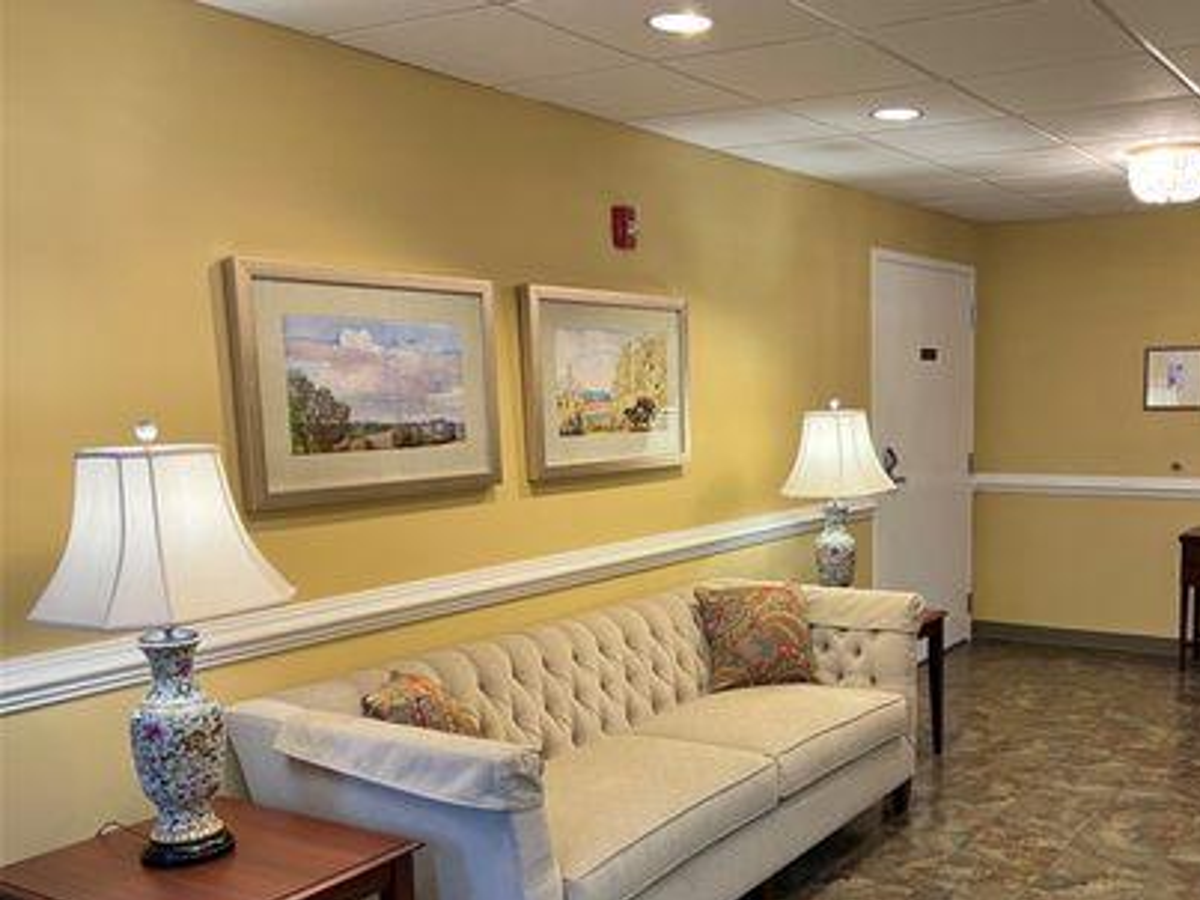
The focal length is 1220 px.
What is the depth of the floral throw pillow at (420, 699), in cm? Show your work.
Edge pixels: (360, 702), (480, 722)
True span ≈ 28.4 cm
Span in the image = √((480 − 360)² + (722 − 702)²) = 122 px
Distance = focal length × true span / span in the image = 1220 × 28.4 / 122 = 284.0 cm
